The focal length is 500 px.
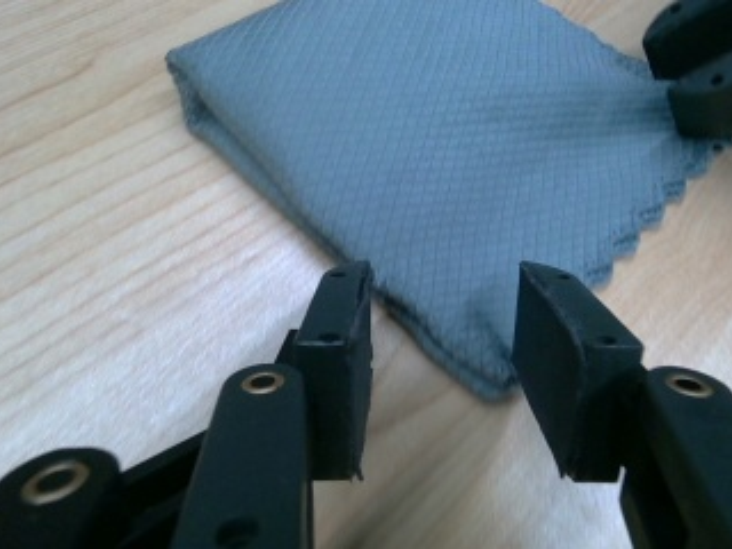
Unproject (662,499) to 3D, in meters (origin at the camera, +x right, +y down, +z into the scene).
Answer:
(0.038, 0.029, 0.061)

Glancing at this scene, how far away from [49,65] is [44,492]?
0.446 feet

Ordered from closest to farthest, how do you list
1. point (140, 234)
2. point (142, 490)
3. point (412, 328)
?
point (142, 490)
point (412, 328)
point (140, 234)

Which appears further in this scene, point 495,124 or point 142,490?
point 495,124

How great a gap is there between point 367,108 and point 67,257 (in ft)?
0.258

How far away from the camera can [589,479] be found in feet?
0.235

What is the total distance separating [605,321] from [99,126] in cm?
13.3

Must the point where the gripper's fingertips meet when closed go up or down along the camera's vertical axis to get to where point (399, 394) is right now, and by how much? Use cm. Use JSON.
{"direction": "down", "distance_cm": 1.8}

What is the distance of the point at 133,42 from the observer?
0.153 meters

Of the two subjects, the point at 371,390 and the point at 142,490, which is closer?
the point at 142,490

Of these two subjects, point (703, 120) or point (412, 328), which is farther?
point (703, 120)

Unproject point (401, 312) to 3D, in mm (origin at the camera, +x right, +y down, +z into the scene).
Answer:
(7, 8, 99)

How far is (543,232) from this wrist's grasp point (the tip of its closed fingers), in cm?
3.0

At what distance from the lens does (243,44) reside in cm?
13.7

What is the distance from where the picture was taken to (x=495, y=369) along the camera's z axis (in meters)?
0.096

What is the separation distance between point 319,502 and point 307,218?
5.9 cm

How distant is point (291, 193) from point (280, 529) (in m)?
0.087

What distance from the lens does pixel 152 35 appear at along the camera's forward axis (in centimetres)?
15.5

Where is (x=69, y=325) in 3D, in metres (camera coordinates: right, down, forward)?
(-0.064, 0.011, 0.111)

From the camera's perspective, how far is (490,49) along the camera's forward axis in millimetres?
143

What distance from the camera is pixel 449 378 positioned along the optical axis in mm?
105

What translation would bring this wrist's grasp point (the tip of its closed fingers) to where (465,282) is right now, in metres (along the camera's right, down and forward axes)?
(0.004, -0.006, -0.011)

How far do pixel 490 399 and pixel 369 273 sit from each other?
38 millimetres

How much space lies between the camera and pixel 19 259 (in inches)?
4.63

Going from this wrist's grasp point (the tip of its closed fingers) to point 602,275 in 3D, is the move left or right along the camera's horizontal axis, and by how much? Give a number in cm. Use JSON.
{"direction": "right", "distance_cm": 3.9}

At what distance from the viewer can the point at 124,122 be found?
0.138 meters

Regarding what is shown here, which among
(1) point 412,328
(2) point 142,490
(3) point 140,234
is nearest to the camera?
(2) point 142,490
